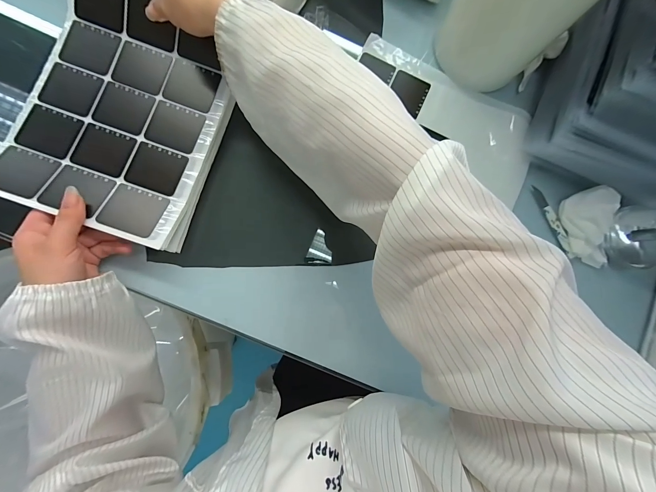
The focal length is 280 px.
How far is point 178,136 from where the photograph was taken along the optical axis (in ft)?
1.045

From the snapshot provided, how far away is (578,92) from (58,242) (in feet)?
1.815

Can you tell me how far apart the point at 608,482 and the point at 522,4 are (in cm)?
41.2

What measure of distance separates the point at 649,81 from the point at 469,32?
18.7cm

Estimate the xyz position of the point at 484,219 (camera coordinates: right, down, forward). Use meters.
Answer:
(0.088, -0.015, 0.159)

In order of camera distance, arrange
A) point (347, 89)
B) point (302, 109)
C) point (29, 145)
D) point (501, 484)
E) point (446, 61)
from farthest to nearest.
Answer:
point (446, 61) > point (29, 145) > point (302, 109) > point (347, 89) > point (501, 484)

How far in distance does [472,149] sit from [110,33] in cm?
46.0

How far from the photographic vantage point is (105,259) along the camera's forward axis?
0.331 metres

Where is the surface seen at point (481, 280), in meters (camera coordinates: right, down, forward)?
(0.086, 0.019, 0.158)

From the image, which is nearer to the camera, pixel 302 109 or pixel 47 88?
pixel 302 109

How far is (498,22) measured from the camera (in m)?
0.324

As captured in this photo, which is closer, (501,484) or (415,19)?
(501,484)

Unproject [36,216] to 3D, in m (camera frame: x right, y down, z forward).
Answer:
(-0.292, -0.030, 0.282)

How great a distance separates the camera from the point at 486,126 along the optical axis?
0.386 m

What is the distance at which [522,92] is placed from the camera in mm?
397

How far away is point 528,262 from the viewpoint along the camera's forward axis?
0.505 feet

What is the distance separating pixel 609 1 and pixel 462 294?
0.419 meters

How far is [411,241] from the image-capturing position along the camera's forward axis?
0.578 ft

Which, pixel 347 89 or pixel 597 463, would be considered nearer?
pixel 597 463

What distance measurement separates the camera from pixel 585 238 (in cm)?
36.2

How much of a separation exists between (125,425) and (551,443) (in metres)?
0.398

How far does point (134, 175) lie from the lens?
311mm

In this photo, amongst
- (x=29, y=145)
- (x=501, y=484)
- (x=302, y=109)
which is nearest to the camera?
(x=501, y=484)
